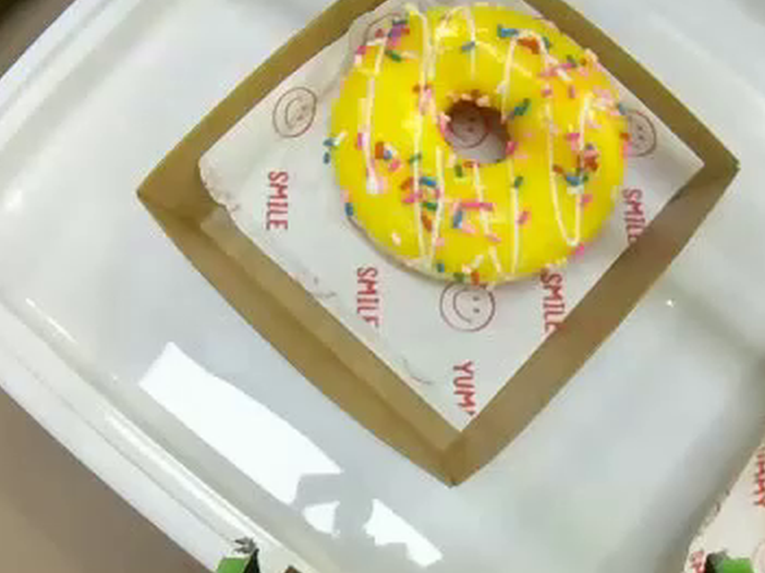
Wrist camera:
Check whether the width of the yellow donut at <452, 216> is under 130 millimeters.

yes

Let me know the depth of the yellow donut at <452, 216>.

225 millimeters

